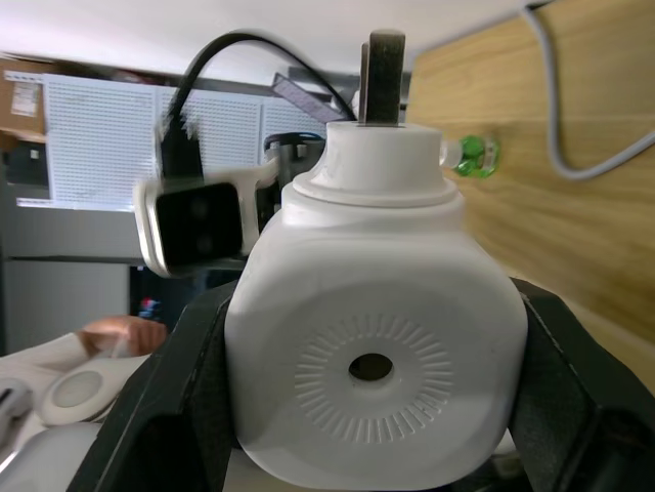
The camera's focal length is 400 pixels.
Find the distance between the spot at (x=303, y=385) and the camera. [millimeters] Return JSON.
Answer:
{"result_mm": 75}
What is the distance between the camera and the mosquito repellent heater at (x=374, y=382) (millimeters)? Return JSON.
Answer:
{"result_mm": 79}
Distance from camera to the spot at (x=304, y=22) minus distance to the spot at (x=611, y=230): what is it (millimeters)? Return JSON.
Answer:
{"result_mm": 283}
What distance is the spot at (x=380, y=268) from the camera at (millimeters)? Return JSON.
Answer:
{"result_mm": 68}
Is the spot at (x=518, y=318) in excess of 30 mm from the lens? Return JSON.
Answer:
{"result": true}
